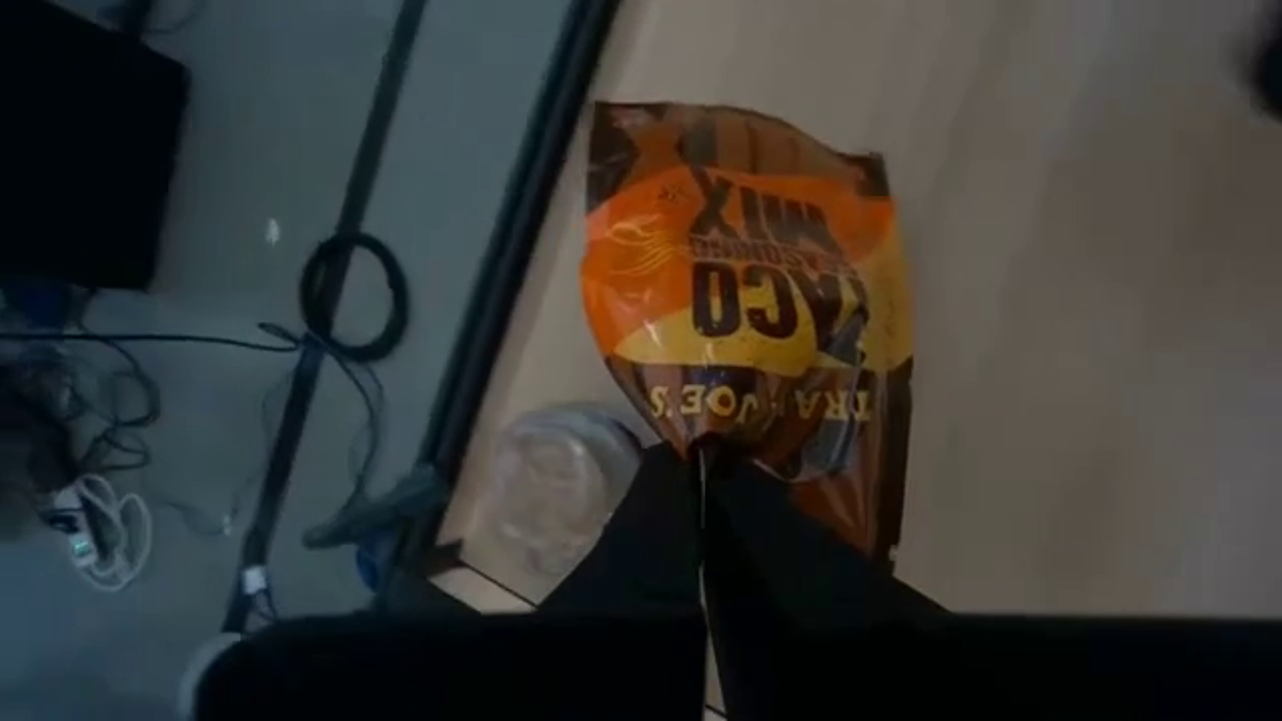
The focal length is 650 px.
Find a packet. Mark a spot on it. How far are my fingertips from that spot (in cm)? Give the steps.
Where the fingertips would meet: pixel (705, 480), depth ~ 11.0 cm
Packet: pixel (746, 283), depth ~ 10.7 cm
Forward = object depth - fingertip depth = 10.7 - 11.0 = -0.3 cm
Right of the fingertips ~ 0.6 cm
Down from the fingertips ~ -3.3 cm
Distance = sqrt(forward**2 + right**2 + down**2) = sqrt((-0.3)**2 + 0.6**2 + (-3.3)**2) = 3.4 cm
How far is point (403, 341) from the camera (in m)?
1.38
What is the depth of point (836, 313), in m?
0.11
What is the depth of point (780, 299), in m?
0.11
